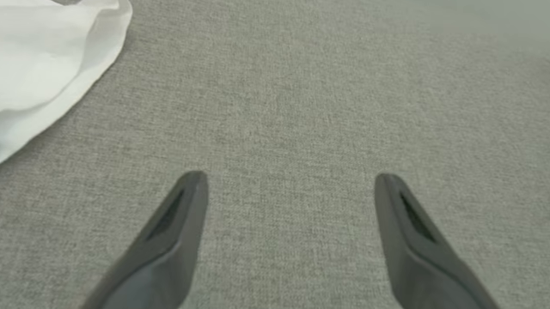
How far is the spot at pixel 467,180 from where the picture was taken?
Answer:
21.0 centimetres or so.
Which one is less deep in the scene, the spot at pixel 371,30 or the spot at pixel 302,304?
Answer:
The spot at pixel 302,304 is nearer the lens.
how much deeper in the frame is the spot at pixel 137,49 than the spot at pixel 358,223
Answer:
It's 3.8 centimetres farther away.
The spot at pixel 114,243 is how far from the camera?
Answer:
Maybe 14.2 centimetres.
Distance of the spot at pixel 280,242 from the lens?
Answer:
Close to 15.9 centimetres.
